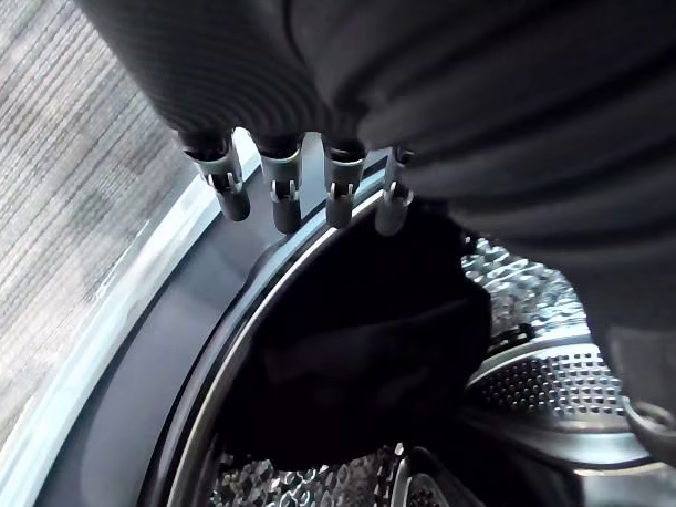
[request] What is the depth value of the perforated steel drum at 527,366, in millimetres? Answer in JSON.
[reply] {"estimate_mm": 478}
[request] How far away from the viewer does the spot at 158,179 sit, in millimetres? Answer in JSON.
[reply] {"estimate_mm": 471}
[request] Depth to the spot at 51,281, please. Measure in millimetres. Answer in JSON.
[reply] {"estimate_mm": 488}
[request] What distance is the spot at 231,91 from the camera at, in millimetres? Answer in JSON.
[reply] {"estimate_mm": 75}
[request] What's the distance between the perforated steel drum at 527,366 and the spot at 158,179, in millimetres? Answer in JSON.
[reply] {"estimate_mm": 588}
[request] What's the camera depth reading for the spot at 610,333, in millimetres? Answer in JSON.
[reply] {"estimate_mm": 83}
